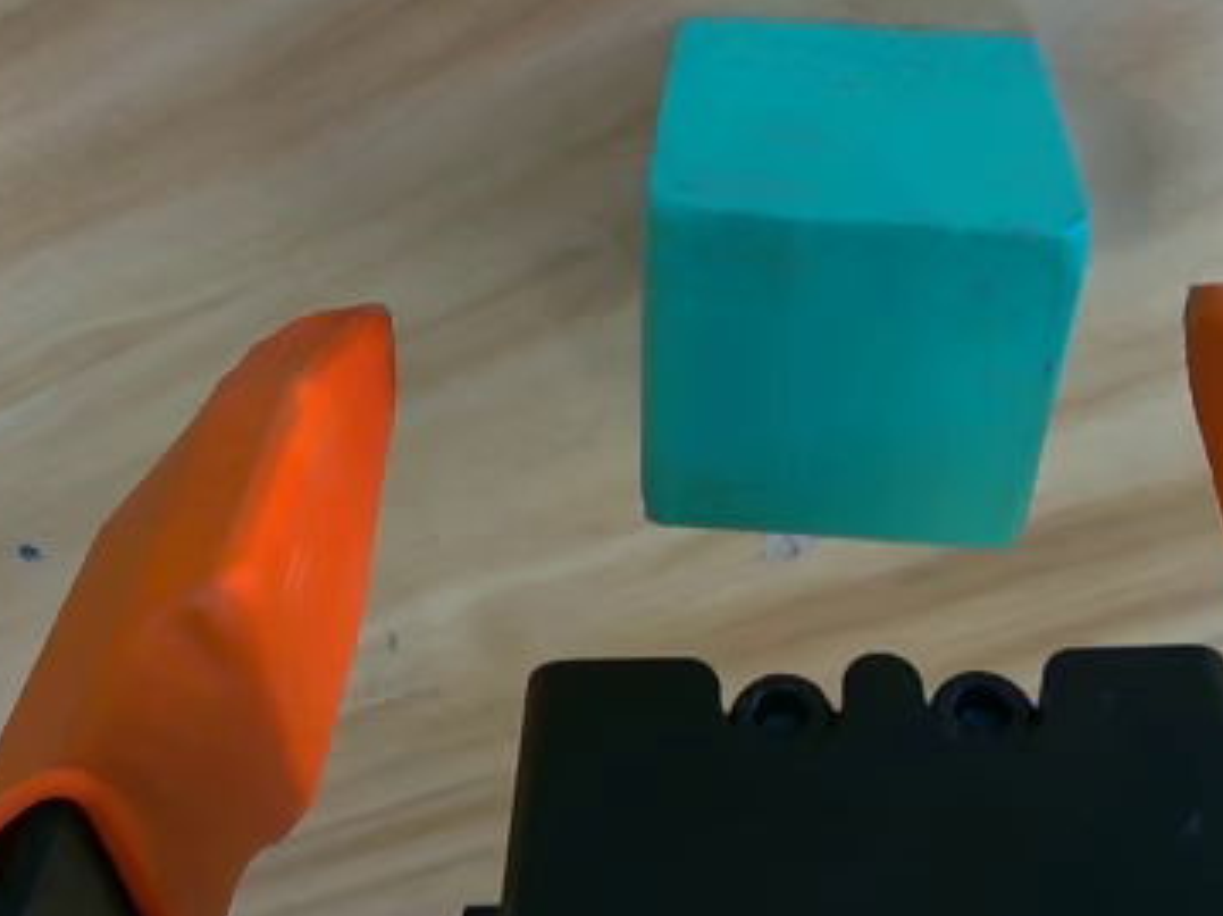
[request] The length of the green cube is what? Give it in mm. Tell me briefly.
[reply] I make the green cube about 55 millimetres.
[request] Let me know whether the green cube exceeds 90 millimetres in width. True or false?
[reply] false
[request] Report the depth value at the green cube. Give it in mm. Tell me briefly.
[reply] Looks like 121 millimetres.
